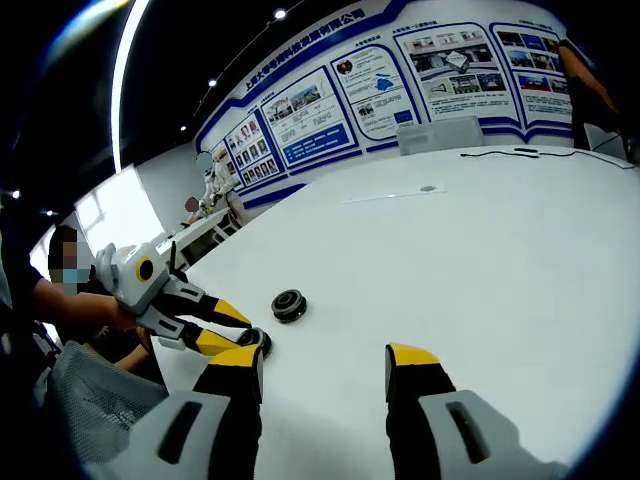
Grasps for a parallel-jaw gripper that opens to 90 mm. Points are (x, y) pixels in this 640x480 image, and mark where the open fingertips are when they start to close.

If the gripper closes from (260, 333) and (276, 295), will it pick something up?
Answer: No

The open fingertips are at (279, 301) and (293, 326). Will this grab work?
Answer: Yes

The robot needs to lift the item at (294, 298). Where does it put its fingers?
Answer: [[269, 322], [312, 295]]

